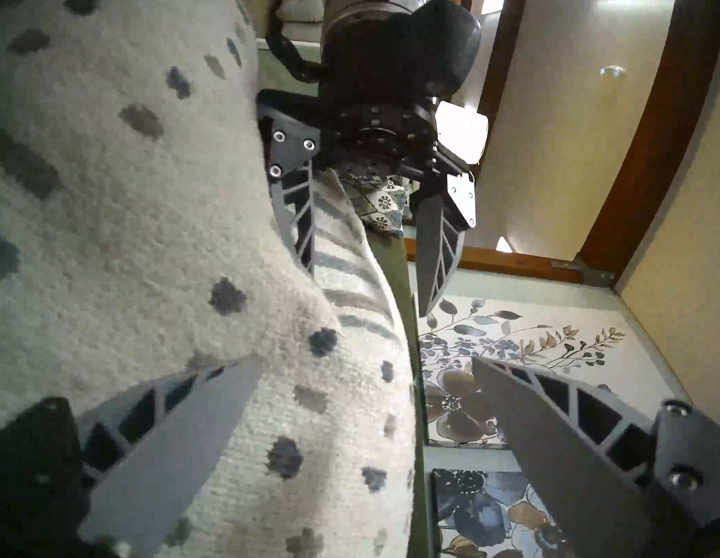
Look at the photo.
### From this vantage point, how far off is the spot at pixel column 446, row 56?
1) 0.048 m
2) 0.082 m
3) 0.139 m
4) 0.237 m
3

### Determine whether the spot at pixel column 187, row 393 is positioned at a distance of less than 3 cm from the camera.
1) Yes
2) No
2

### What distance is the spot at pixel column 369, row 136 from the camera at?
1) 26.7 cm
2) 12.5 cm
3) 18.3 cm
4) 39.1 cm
3

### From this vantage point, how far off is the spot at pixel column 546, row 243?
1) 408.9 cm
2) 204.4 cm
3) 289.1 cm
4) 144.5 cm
3

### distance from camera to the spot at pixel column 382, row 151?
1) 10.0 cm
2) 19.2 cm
2

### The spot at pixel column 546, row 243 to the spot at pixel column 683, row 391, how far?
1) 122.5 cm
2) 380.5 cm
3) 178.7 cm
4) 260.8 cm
3

